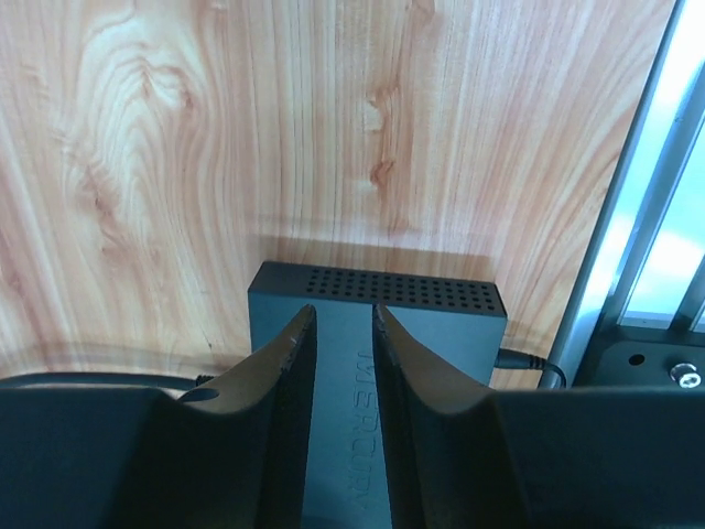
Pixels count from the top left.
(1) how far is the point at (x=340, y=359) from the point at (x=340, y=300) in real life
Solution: About 2.9 cm.
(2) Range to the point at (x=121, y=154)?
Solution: About 16.9 cm.
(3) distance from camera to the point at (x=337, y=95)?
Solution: About 15.1 cm.
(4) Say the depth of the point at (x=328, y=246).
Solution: About 17.9 cm.
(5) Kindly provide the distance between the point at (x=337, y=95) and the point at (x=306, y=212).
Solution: About 4.7 cm.
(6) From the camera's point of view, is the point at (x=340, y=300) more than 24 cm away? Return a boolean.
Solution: False
